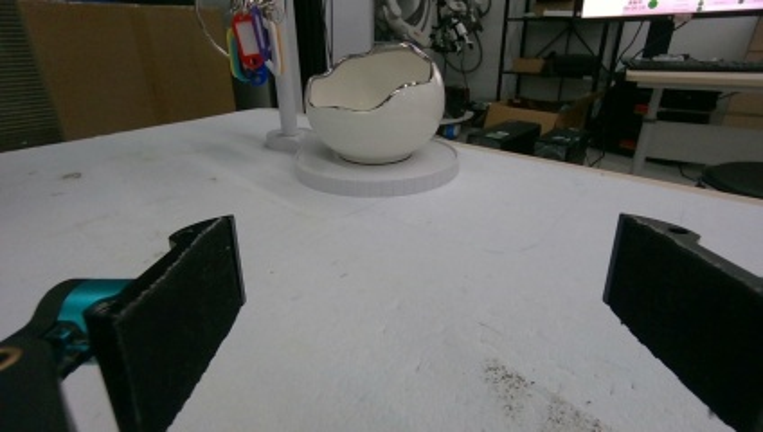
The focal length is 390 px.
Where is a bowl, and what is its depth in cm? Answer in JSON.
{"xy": [391, 117], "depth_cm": 32.1}
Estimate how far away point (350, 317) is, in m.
0.193
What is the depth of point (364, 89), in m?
0.414
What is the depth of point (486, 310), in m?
0.195
